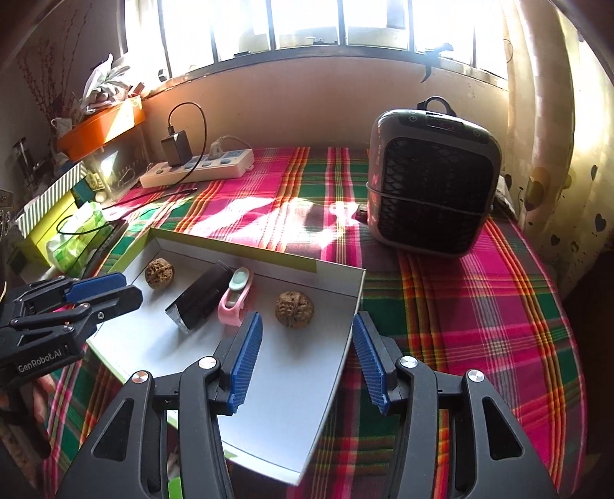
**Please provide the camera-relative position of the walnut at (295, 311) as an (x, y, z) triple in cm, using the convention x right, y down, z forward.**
(-0.7, 3.7, 16.3)

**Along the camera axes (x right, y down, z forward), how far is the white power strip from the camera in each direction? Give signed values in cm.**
(-12.0, -15.7, 36.0)

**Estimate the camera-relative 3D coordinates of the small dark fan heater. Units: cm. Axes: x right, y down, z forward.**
(9.9, -7.1, 15.2)

